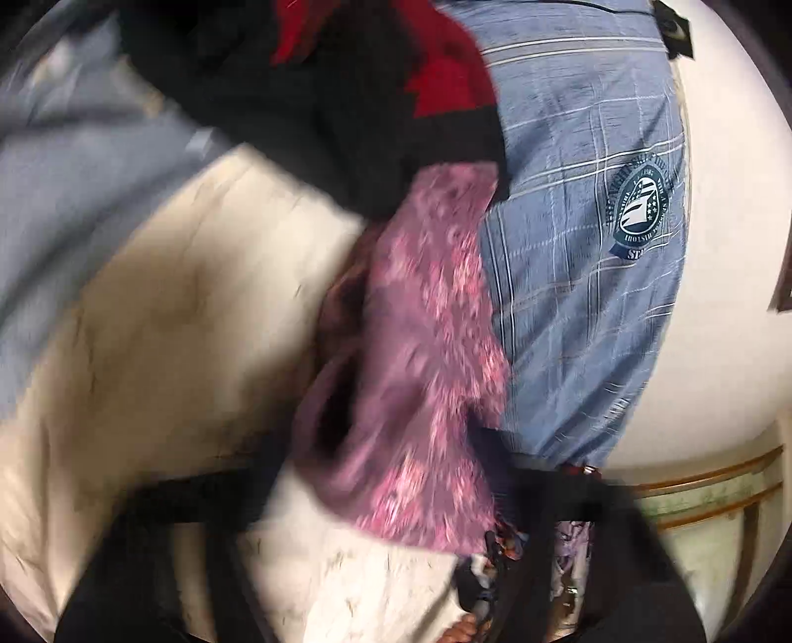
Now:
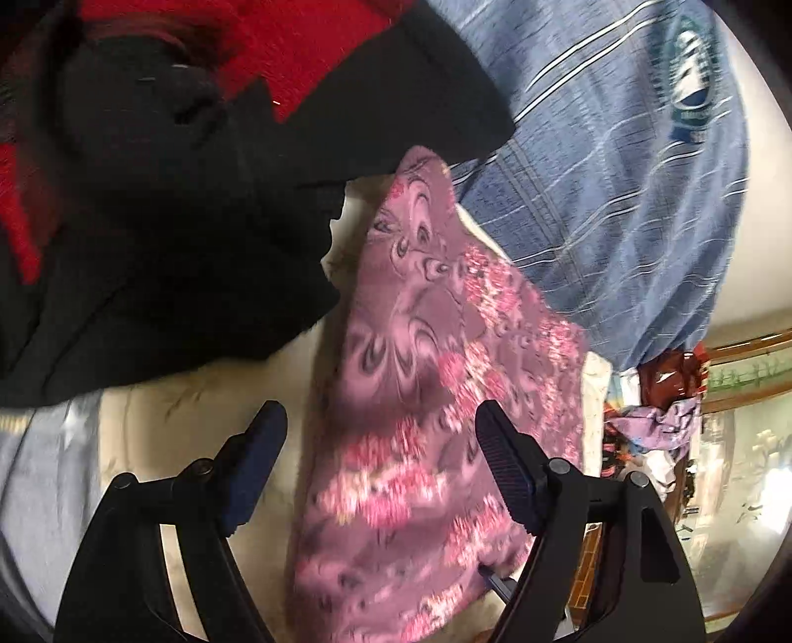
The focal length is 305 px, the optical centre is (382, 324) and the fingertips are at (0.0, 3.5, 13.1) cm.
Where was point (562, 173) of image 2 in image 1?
[524, 248]
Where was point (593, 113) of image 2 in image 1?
[558, 213]
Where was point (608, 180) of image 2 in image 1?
[553, 268]
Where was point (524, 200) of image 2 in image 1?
[493, 257]
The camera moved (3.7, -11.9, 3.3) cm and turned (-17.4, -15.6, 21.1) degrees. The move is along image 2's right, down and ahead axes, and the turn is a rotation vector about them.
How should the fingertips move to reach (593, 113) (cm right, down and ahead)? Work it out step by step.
Same point in image 1: (558, 213)
Lens distortion: too large to triangulate
Depth by eye ≈ 14.0 cm
Right of the camera ≈ 15.3 cm
Down from the camera ≈ -15.4 cm
Offset = (right, down, depth) − fingertips = (15.3, -15.4, 14.0) − (0.0, 3.5, 13.1) = (15.3, -18.9, 0.9) cm
Between the fingers? no
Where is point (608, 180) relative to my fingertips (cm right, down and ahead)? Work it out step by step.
Same point in image 1: (553, 268)
Lens distortion: too large to triangulate
Depth by eye ≈ 19.0 cm
Right of the camera ≈ 19.7 cm
Down from the camera ≈ -12.6 cm
Offset = (right, down, depth) − fingertips = (19.7, -12.6, 19.0) − (0.0, 3.5, 13.1) = (19.7, -16.1, 5.9) cm
Between the fingers? no
